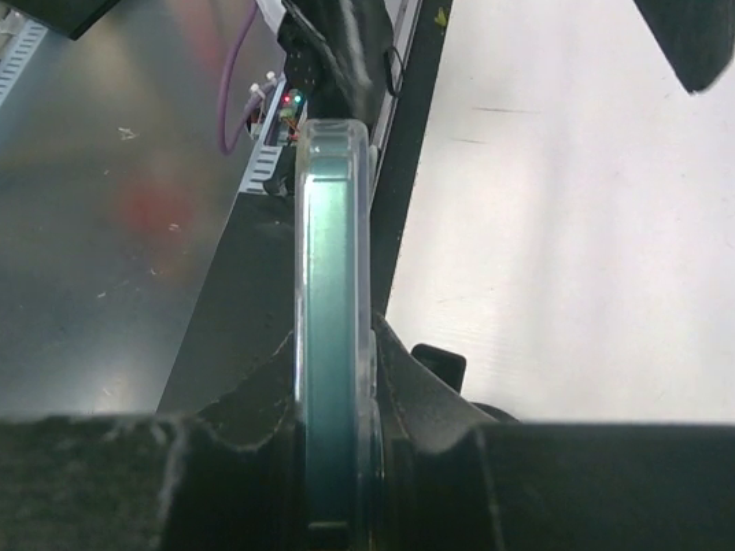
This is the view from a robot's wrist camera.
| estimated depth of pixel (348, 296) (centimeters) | 7.9 |
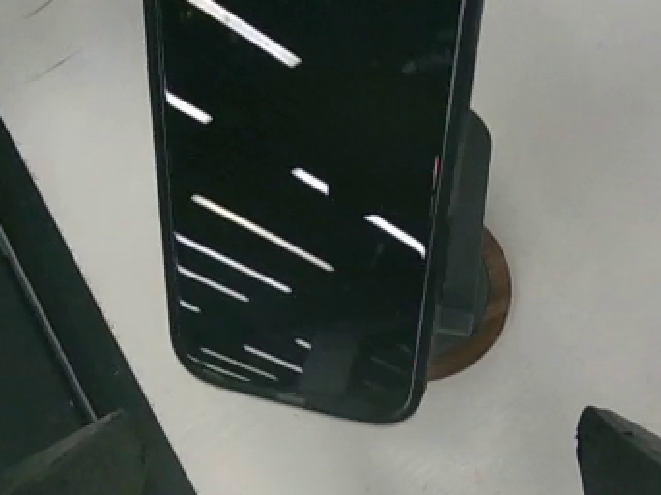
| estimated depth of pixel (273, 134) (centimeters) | 18.0 |
